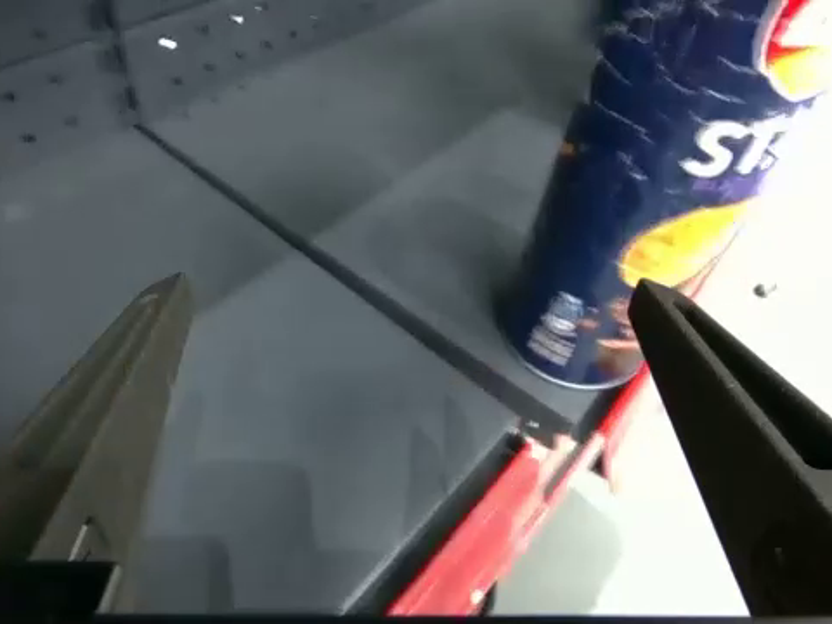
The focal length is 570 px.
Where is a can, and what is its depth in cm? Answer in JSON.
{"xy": [713, 66], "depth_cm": 14.5}
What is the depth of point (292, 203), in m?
0.312
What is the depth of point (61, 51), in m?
0.296
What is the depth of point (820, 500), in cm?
7.5
